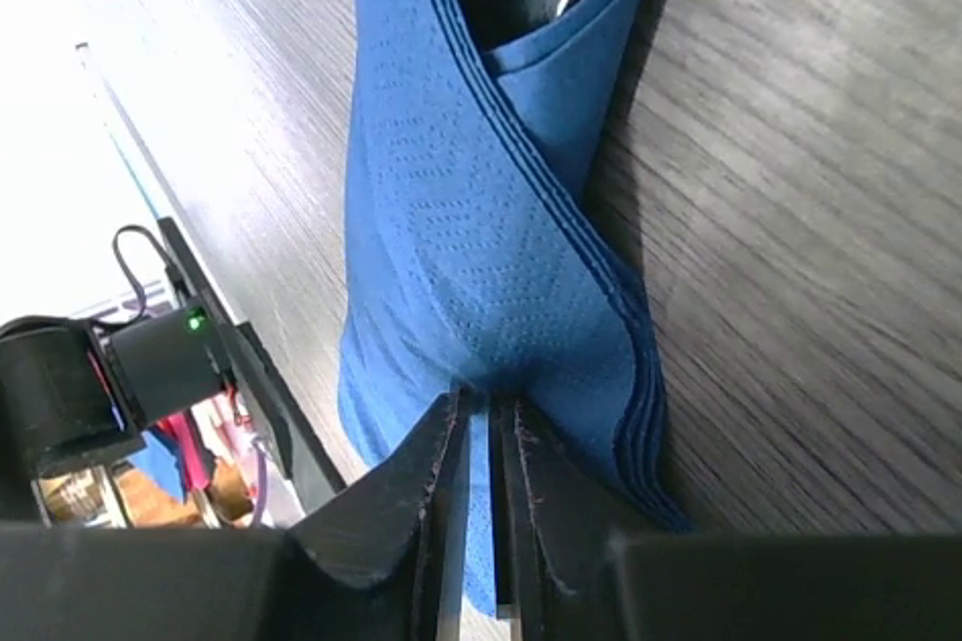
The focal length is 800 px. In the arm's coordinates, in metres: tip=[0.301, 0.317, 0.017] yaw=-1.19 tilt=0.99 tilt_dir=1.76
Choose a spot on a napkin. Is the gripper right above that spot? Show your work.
Napkin: at (487, 287)
Where the gripper would land: (515, 396)
Error right in the image ≈ 0.009 m (as if seen from straight overhead; perspective puts the point's pixel left of the landing spot)
Error up in the image ≈ 0.039 m
Image right, in the arm's axes = (cos(yaw), sin(yaw)) = (cos(-1.19), sin(-1.19)) = (0.372, -0.928)
Image up, in the arm's axes = (-sin(yaw), cos(yaw)) = (0.928, 0.372)
Move = error right * image right + error up * image up = 0.009 * (0.372, -0.928) + 0.039 * (0.928, 0.372) = (0.040, 0.006) m
Target = tip + move = (0.301, 0.317) + (0.040, 0.006) = (0.341, 0.323) m
Distance to move = sqrt(0.040^2 + 0.006^2) = 0.040 m
Lined up (within 0.02 m)? 0.040 >= 0.02, so no
